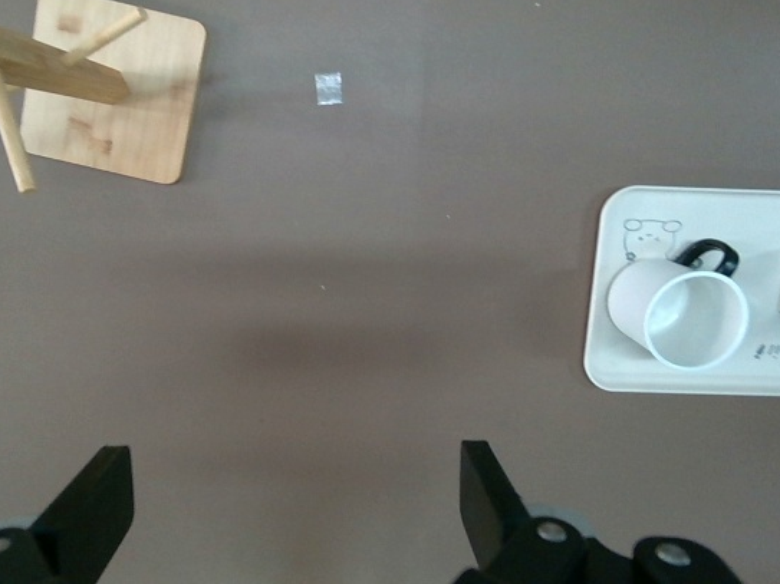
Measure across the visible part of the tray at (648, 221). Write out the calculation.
True span ≈ 21.9 cm
Opposite edges: (686, 392), (692, 188)
Span in pixels = √((692 - 686)² + (392 - 188)²) = 204 px
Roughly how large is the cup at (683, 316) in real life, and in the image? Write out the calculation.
True span ≈ 10.5 cm
Opposite edges: (666, 260), (700, 368)
Span in pixels = √((700 - 666)² + (368 - 260)²) = 113 px
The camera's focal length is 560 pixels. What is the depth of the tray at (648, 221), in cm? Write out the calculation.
Depth = focal length · true span / span in pixels = 560 · 21.9 / 204 = 60.1 cm
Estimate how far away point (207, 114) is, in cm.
54.8
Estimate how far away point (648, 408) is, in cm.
60.2
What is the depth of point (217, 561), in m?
0.63
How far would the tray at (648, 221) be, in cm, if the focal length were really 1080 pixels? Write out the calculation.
Depth = focal length · true span / span in pixels = 1080 · 21.9 / 204 = 115.9 cm
